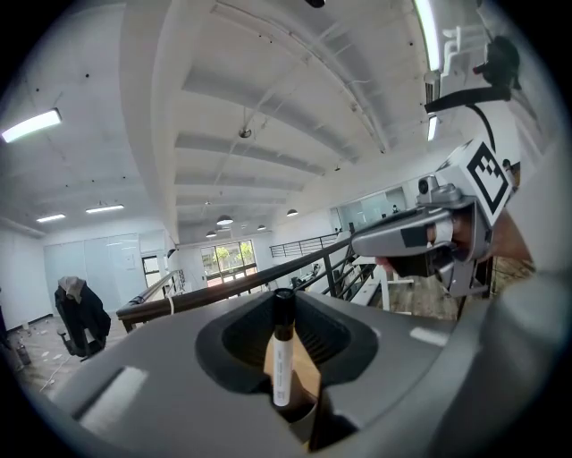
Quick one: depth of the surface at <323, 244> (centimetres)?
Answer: 586 cm
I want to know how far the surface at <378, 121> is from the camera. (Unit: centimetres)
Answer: 232 cm
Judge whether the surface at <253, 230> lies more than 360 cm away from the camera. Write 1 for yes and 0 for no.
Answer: 1
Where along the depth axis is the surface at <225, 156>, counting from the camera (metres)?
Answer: 3.04 m
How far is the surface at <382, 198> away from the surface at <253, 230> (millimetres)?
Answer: 6238 mm
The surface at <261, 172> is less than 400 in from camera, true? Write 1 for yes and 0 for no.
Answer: 1
